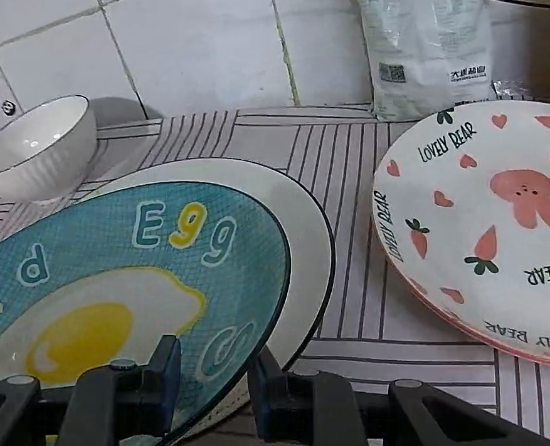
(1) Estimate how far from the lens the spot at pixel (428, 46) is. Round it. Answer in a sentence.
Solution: The distance between the lens and the spot at pixel (428, 46) is 29 cm.
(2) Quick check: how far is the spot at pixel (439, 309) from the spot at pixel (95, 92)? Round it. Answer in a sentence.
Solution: A string stretched from the spot at pixel (439, 309) to the spot at pixel (95, 92) would measure 38 cm.
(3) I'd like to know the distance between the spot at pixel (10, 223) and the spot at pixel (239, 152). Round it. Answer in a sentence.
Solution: The real-world distance between the spot at pixel (10, 223) and the spot at pixel (239, 152) is approximately 21 cm.
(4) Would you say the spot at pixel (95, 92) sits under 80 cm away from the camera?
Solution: Yes.
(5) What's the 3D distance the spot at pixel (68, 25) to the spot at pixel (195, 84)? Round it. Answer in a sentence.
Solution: The Euclidean distance from the spot at pixel (68, 25) to the spot at pixel (195, 84) measures 14 cm.
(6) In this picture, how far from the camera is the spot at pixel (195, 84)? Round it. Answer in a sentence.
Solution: In this image, the depth of the spot at pixel (195, 84) is roughly 41 cm.
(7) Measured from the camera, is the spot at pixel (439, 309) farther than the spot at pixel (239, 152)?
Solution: No.
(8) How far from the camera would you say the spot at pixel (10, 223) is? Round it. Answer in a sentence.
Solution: The camera sees the spot at pixel (10, 223) at a depth of 36 cm.
